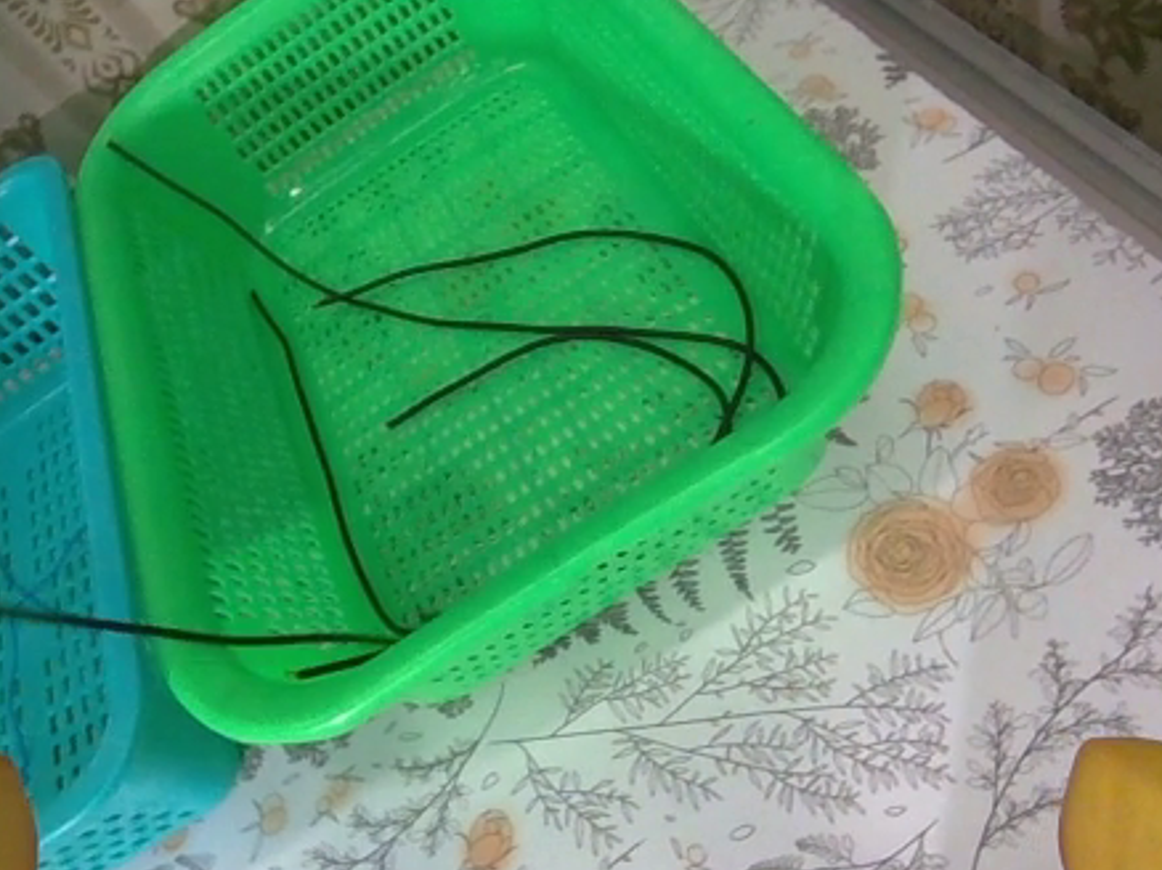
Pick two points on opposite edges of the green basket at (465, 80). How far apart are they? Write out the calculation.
Actual size ≈ 26.3 cm
Opposite edges: (125, 493), (766, 87)
Apparent size = √((766 − 125)² + (493 − 87)²) = 759 px
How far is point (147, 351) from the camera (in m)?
0.424
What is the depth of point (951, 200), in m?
0.410
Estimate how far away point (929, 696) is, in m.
0.324
